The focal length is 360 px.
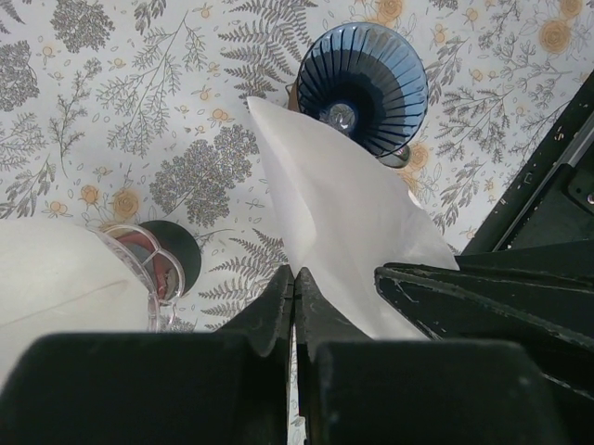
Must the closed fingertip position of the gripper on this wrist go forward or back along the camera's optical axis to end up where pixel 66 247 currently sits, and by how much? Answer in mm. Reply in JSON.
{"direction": "forward", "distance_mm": 27}

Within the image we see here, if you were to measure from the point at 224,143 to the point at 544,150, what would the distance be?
384 millimetres

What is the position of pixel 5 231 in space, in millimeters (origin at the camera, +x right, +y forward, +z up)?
(-143, 174, -3)

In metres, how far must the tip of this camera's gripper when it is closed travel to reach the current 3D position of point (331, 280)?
0.016

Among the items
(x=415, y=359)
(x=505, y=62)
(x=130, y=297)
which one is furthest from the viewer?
(x=505, y=62)

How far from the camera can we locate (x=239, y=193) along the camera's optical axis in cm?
40.6

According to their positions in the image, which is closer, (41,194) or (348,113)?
(348,113)

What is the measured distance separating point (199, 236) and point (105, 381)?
0.385 meters

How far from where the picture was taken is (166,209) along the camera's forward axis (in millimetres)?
400

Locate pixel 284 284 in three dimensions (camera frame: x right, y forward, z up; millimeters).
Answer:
(-4, 116, -19)

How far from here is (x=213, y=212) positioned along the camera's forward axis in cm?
40.4

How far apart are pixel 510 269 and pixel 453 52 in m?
0.383

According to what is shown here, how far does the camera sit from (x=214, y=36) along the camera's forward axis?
0.392 metres

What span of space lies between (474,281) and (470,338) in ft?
0.072

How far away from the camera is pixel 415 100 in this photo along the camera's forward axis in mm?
267

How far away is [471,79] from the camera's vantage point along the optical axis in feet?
1.380

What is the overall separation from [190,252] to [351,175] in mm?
272

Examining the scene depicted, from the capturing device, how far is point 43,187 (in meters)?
0.387

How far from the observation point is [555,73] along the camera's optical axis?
0.429m

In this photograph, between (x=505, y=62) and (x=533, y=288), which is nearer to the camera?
(x=533, y=288)

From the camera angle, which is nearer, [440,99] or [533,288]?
[533,288]

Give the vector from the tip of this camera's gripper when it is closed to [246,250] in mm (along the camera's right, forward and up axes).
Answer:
(-57, 261, -9)

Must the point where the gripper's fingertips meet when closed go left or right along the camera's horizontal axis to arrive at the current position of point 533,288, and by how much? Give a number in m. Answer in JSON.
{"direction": "right", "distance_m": 0.075}

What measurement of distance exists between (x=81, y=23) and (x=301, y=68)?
28.8 centimetres

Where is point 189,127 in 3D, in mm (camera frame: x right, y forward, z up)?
(-119, 396, 108)

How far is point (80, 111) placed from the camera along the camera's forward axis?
0.385 m

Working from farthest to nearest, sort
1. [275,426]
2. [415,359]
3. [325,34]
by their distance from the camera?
[325,34]
[275,426]
[415,359]
